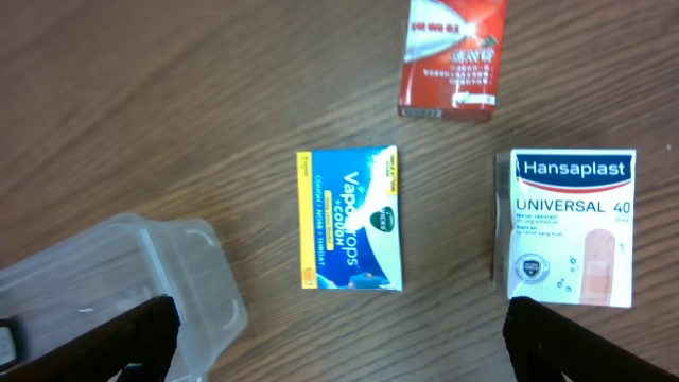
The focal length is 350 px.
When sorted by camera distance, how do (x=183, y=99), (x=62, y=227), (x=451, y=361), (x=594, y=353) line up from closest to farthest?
(x=594, y=353) < (x=451, y=361) < (x=183, y=99) < (x=62, y=227)

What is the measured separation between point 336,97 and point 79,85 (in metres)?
0.275

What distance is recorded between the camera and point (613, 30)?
0.259 meters

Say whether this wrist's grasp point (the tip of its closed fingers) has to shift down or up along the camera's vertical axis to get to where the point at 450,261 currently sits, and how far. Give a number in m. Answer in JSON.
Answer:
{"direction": "down", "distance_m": 0.025}

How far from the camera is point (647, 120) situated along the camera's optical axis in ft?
0.837

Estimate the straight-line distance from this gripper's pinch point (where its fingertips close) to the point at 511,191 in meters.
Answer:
0.193

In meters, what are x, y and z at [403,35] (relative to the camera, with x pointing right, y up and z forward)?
(0.057, 0.130, 0.290)

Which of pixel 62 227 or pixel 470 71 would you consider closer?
pixel 470 71

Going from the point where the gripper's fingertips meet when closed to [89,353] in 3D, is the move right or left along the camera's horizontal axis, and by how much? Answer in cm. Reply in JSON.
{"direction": "left", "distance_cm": 4.6}

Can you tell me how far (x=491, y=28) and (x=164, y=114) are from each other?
0.974 feet

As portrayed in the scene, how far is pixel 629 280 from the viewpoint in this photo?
8.93 inches

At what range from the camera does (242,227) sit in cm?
31.9

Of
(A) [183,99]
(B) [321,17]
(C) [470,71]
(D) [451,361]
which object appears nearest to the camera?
(C) [470,71]

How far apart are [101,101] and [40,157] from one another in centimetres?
9.5

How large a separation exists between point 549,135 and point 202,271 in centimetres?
29.4

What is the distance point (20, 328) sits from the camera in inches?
14.43

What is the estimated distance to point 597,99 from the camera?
0.859 feet

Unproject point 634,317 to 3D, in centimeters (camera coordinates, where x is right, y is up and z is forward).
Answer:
(22.5, -9.7, 25.7)

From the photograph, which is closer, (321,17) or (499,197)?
(499,197)

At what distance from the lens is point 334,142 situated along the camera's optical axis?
0.992ft

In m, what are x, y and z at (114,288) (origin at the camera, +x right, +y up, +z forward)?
(-0.225, -0.100, 0.345)

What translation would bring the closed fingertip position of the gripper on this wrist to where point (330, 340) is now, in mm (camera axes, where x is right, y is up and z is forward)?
(-5, -98, 208)

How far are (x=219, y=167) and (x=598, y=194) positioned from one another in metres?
0.303

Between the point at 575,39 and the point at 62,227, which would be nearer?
the point at 575,39

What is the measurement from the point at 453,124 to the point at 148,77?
11.58 inches

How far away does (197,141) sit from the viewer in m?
0.328

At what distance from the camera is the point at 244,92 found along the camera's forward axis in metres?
0.319
